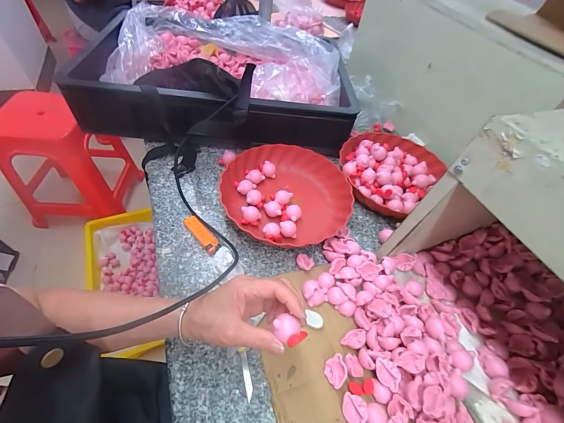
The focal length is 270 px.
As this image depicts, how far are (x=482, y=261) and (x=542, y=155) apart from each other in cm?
29.2

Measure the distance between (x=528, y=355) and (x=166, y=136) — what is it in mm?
742

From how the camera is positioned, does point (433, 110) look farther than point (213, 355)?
Yes

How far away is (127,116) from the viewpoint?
55.6cm

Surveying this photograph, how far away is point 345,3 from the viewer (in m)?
1.404

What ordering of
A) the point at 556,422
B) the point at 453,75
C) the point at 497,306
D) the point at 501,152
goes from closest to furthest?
the point at 501,152, the point at 556,422, the point at 497,306, the point at 453,75

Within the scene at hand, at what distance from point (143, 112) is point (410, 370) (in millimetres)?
640

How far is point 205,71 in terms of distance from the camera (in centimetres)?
55.0

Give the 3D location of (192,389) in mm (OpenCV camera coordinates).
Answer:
(-111, 222, 332)

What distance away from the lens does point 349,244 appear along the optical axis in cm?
46.6

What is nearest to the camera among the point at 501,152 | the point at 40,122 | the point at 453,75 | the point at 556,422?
the point at 501,152

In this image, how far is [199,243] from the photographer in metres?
0.459

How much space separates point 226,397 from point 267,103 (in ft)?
1.634

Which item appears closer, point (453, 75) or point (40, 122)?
point (453, 75)

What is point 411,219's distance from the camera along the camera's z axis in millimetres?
385

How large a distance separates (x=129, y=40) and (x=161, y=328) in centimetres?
70.6

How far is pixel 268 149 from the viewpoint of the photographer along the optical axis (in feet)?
1.878

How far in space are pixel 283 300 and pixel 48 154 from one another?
1163 millimetres

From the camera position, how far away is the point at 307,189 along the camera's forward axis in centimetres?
57.0

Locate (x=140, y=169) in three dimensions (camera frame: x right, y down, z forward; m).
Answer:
(-0.810, -0.240, 1.527)

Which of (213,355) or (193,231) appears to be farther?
(193,231)

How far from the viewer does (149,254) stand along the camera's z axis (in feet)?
4.004

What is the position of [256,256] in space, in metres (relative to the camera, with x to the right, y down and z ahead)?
(-0.044, 0.077, 0.459)
